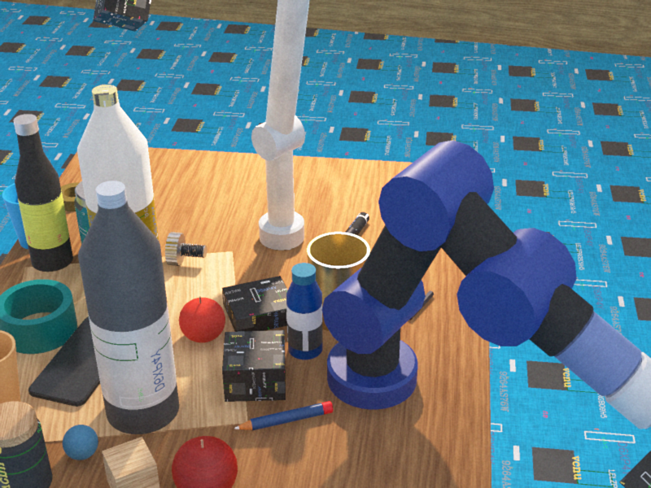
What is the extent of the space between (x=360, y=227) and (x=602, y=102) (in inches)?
89.73

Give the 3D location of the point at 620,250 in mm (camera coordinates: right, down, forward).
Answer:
(819, 19, 2783)

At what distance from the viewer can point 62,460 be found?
3.759 feet

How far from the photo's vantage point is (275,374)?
47.21 inches

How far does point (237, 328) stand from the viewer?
131.7 cm

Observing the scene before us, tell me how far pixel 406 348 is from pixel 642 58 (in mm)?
2953

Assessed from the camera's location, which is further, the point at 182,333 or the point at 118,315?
the point at 182,333

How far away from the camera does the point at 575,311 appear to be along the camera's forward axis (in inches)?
38.24

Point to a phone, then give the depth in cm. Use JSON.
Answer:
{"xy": [70, 371], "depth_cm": 125.8}

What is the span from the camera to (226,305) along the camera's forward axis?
135.6 cm

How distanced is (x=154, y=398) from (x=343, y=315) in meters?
0.239

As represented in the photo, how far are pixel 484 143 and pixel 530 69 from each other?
0.631 metres

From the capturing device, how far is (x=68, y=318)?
4.290ft

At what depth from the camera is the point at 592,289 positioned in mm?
2638

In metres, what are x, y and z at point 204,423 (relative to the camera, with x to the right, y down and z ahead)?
(-0.144, 0.213, 1.192)

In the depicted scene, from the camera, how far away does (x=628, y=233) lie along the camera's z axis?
2853mm

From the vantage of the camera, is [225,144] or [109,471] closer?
[109,471]

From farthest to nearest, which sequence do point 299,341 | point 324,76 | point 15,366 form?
1. point 324,76
2. point 299,341
3. point 15,366
